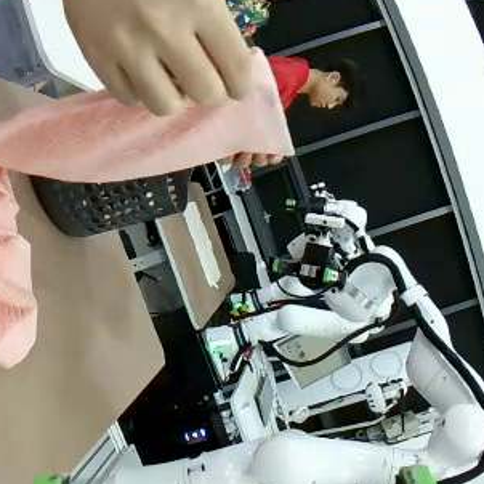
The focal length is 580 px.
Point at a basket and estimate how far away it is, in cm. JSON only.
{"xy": [80, 209], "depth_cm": 88.3}
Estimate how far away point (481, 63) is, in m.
3.543
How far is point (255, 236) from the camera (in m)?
4.322
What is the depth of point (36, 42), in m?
1.093
